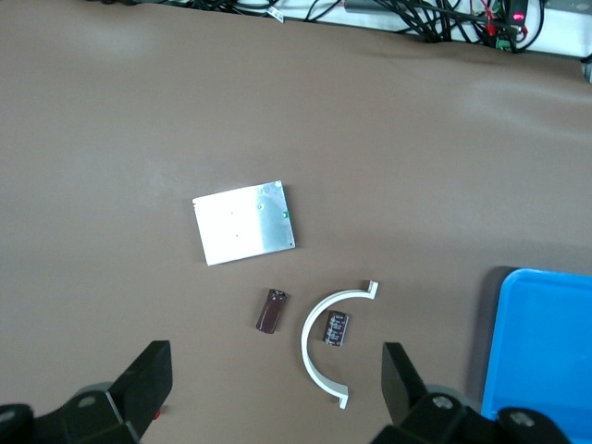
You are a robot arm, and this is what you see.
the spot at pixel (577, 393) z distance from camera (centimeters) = 57.1
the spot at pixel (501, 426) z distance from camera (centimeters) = 9.4
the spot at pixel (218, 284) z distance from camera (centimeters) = 55.7
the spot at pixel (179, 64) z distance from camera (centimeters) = 54.6
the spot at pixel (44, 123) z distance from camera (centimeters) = 54.4
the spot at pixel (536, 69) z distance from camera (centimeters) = 55.9
